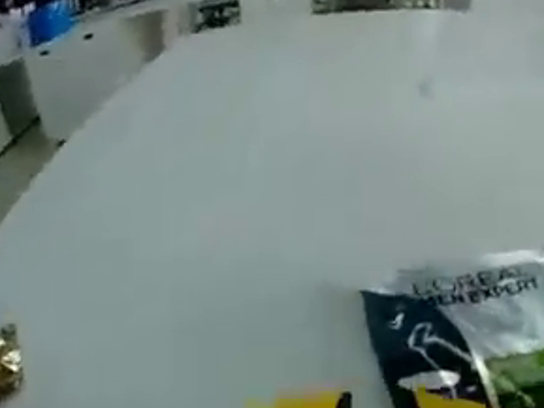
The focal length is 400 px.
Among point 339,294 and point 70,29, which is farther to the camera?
point 70,29

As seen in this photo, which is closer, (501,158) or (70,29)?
(501,158)

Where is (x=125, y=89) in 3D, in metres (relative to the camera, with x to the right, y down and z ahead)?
(-0.250, -0.182, 0.607)

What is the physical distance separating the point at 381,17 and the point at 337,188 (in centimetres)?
66.4

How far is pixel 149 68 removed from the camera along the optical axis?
2.266ft

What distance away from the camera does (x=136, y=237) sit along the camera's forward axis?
268mm

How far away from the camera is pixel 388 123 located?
339 millimetres

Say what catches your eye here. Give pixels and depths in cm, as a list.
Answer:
- sachet (514, 352): 13.8 cm

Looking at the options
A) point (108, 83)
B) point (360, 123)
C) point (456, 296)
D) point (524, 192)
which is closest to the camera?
point (456, 296)

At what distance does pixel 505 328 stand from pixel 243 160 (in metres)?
0.236

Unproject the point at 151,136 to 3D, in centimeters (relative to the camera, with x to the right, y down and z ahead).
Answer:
(-13.3, -7.1, 41.3)

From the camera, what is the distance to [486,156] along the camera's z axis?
0.891 feet

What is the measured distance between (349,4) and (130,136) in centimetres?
286.1

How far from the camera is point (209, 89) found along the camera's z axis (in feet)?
1.649

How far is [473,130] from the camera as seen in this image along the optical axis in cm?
30.8

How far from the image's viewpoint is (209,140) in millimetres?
372

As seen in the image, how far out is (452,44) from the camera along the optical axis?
1.807 ft

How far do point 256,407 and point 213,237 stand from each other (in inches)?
4.74
